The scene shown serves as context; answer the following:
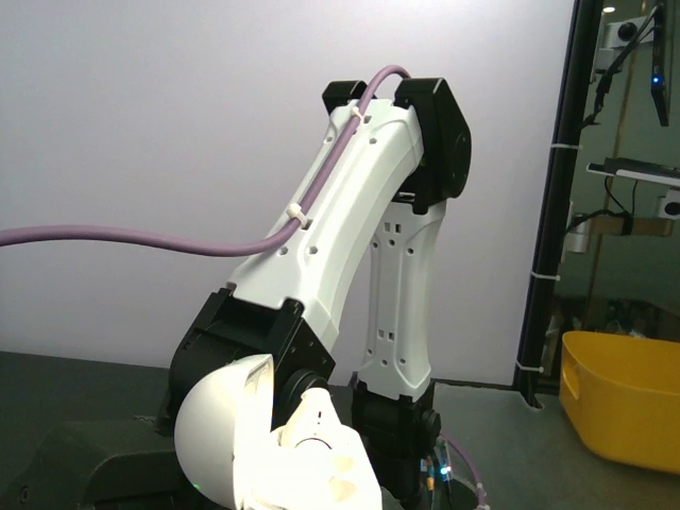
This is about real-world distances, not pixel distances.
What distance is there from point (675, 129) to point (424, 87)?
8.609 feet

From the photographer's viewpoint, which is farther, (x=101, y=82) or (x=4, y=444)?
(x=101, y=82)

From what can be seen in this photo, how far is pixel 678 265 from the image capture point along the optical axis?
2.61m

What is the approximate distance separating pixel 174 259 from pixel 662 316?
2.83 m

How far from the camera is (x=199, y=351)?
0.24 meters

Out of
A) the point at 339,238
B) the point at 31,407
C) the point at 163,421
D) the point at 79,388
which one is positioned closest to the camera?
the point at 163,421

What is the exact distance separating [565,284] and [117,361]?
8.169ft

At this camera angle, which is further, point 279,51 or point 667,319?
point 667,319

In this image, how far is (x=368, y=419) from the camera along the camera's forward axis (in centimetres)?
46.5

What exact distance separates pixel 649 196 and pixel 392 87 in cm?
47.2

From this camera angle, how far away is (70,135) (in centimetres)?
76.6

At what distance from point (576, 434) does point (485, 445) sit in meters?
0.15

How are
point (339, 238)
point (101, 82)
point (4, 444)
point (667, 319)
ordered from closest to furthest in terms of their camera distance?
point (339, 238), point (4, 444), point (101, 82), point (667, 319)

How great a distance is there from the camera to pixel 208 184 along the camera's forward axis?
77.6 centimetres

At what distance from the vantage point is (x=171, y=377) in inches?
9.59

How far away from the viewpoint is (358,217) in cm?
29.4

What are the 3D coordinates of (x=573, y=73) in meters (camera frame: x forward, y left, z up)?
(0.711, -0.348, 0.271)

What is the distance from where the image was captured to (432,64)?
2.407 feet

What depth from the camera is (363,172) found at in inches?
11.74

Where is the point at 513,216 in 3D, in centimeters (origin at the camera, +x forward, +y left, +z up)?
(77.4, -28.3, 6.3)

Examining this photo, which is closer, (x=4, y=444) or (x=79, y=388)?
(x=4, y=444)

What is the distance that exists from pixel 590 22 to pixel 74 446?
814 millimetres

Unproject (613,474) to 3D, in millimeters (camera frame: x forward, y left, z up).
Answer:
(601, -346, -279)
